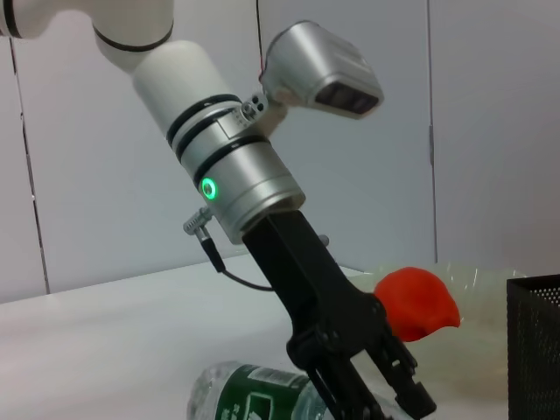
Prompt: What margin of depth does the surface at 337,29 have over the surface at 417,16? Answer in m. Roughly is fine.
Response: approx. 0.13 m

